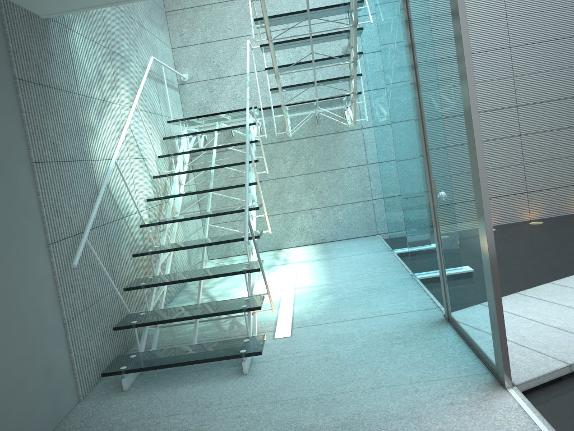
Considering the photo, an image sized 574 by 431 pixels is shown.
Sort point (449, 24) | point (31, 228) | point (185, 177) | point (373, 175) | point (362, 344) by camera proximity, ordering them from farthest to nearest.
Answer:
point (373, 175) > point (185, 177) > point (362, 344) > point (31, 228) > point (449, 24)

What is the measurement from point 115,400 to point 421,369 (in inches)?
58.6

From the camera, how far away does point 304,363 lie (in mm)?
2529

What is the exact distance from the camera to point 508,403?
1.88 m

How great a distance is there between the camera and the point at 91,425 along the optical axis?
2230mm

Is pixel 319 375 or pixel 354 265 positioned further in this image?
pixel 354 265

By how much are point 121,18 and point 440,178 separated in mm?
2923

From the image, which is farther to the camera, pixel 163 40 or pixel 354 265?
pixel 163 40

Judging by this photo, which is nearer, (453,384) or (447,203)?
(453,384)

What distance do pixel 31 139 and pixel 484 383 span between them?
2.34 meters

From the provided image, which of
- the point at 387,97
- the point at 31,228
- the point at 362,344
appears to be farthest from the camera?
the point at 387,97

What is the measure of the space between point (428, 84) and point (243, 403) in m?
1.74

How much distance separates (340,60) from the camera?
4.32 m

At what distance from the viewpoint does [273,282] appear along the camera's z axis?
426 centimetres

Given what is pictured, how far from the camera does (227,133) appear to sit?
5.61 metres

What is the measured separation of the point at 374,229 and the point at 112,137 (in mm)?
3206

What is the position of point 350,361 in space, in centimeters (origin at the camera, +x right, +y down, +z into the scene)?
(31, 81, 247)

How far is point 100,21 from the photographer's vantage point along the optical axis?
3.55 metres

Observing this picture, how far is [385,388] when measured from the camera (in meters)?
2.14

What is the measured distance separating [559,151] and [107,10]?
4641 millimetres

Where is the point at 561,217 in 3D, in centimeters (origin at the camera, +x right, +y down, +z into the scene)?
(293, 21, 531)

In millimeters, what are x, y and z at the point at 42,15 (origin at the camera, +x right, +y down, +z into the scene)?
(-1318, -984, 2676)

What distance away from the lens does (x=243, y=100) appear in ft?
18.3
